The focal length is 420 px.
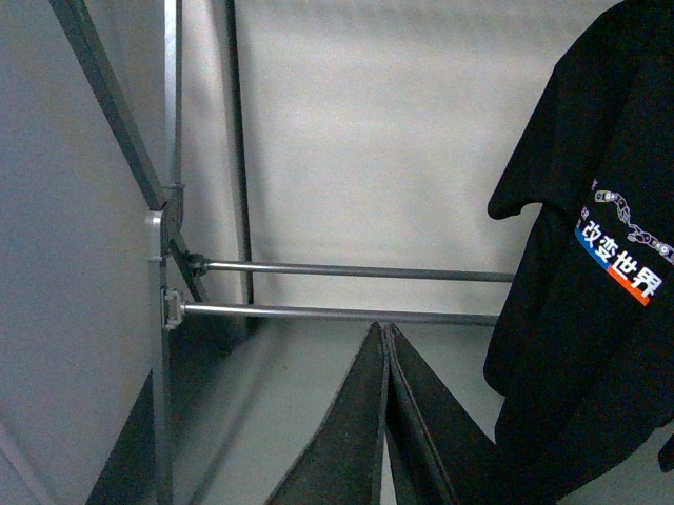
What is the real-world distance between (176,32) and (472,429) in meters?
0.968

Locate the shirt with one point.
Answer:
(590, 317)

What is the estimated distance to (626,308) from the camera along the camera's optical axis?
1.810 ft

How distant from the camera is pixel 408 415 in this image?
0.076 metres

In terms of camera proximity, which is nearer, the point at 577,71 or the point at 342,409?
the point at 342,409

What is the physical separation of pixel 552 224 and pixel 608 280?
0.138 m

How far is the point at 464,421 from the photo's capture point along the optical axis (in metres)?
0.070

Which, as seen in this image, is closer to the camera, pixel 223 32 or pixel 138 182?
pixel 138 182

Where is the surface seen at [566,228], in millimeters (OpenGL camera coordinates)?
(366, 48, -666)

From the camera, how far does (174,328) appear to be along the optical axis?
1022 mm

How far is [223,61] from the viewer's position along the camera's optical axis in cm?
116.8

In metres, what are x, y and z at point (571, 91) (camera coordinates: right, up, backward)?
(0.355, 0.254, -0.630)

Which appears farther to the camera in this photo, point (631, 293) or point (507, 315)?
point (507, 315)

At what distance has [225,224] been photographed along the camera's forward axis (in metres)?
1.481

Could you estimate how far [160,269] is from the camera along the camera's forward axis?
94.0 cm

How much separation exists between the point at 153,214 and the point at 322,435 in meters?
0.945

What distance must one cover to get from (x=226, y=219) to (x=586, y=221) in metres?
1.144

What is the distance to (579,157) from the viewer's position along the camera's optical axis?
0.626m
